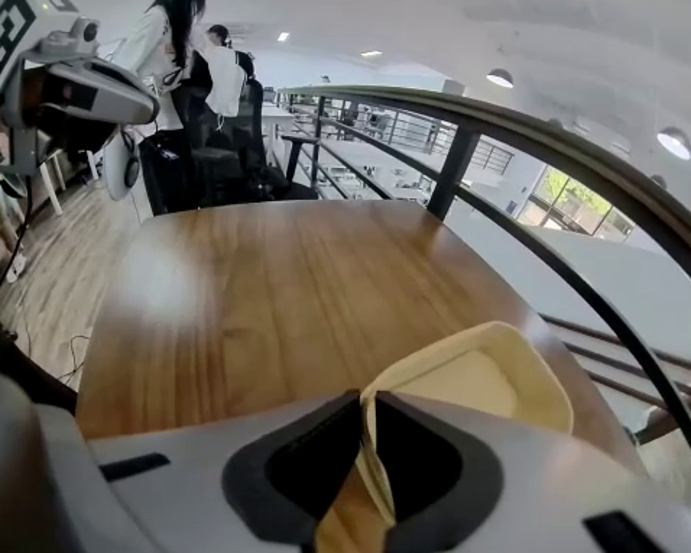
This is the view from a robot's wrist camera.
What's the spatial distance between pixel <414, 283> and the top container located at <495, 375>? Round it. -> around 17 centimeters
What's the spatial distance between pixel <263, 298> and pixel <256, 283>? Round it. -> around 3 centimeters
What's the spatial distance between pixel <538, 136> and pixel <288, 361>? Round it. -> around 57 centimeters
